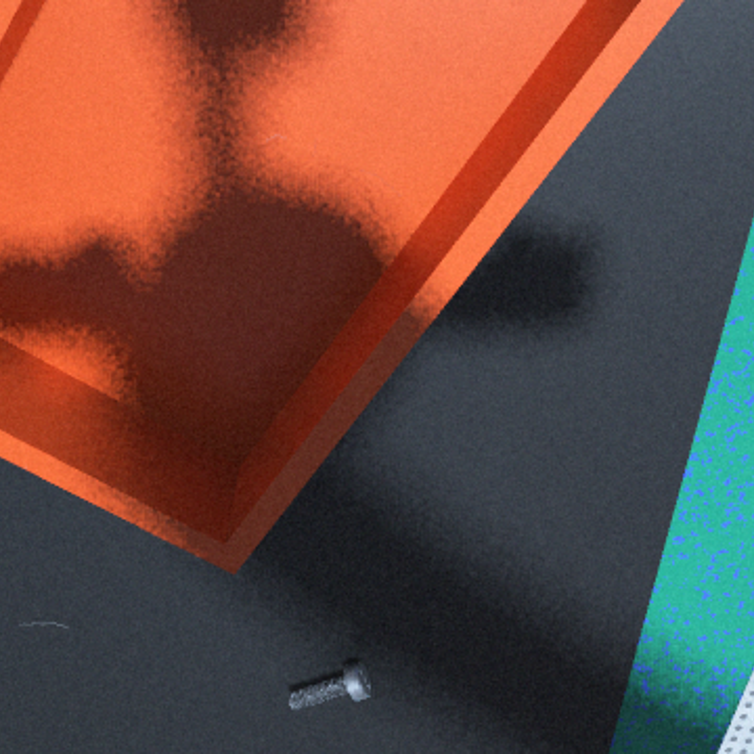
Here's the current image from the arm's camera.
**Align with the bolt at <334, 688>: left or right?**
left

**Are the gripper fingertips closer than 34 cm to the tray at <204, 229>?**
yes

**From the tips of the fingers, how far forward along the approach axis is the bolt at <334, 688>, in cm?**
around 19.5 cm

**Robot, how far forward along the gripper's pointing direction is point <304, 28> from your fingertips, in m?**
around 0.193 m

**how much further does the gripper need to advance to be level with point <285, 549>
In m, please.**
around 0.201 m

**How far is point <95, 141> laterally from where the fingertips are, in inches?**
left by 3.0 in

